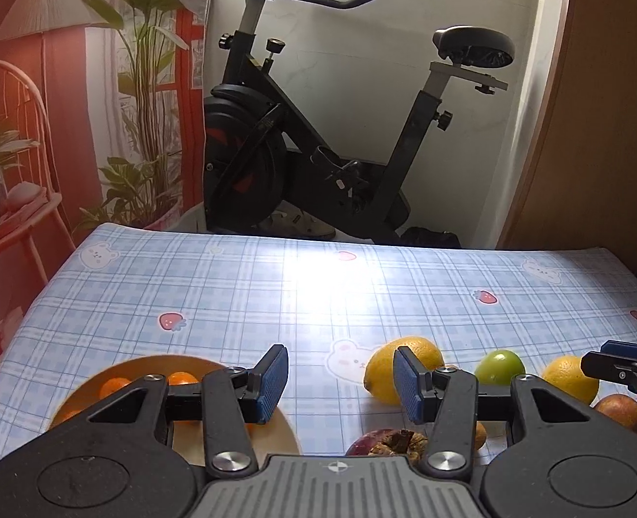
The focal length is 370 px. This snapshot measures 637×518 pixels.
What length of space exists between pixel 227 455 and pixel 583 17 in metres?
0.58

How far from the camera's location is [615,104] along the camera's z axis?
0.35 metres

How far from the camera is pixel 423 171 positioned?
1001mm

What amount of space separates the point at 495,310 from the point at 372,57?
838 millimetres

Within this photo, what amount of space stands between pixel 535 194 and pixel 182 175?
0.79m

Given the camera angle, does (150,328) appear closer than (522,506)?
No

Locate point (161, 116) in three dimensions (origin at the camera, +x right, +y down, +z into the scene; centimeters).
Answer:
(-36.2, -32.2, 72.8)

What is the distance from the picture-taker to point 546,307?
0.34 meters

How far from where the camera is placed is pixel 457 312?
33.2cm

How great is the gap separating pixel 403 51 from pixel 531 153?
0.58 m

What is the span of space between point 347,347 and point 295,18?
98.8 cm

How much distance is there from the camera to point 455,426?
0.226 feet

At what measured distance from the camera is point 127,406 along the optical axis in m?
0.08

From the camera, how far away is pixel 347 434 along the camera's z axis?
230 mm

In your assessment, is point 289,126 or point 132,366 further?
point 289,126

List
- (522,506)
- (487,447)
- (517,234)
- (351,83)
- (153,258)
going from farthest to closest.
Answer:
(351,83) > (517,234) > (153,258) > (487,447) > (522,506)

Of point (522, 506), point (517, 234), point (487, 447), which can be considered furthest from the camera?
point (517, 234)

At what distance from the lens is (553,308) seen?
0.34m

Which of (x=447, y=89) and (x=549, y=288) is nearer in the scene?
(x=549, y=288)

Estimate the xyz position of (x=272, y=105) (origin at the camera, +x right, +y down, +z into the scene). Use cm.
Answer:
(-12.3, -39.0, 86.7)

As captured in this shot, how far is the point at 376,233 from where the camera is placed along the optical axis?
0.93 m

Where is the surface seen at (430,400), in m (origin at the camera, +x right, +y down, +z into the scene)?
(0.030, 0.039, 0.090)
